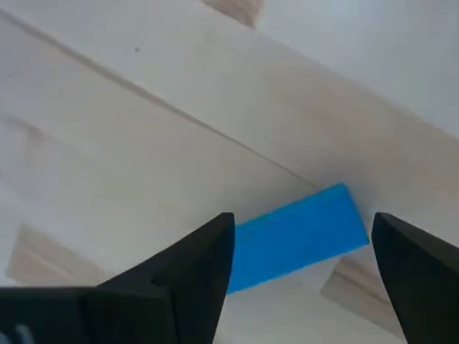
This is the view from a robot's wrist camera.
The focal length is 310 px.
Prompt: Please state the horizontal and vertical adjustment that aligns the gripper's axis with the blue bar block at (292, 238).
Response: Centering the claw on the blue bar block at (292, 238) means moving it 0.4 cm to the left and 1.4 cm down.

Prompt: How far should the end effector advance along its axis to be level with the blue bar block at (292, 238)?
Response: Looking down the gripper's axis, the fingertips are behind the blue bar block at (292, 238) by 1.6 cm.

